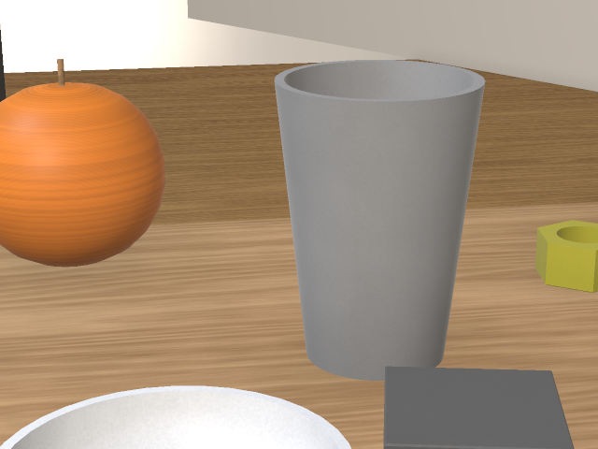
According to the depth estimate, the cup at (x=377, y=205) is 37.0 cm from the camera.
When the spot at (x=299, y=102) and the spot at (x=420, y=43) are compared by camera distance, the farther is the spot at (x=420, y=43).
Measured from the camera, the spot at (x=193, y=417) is 33.4 cm away.
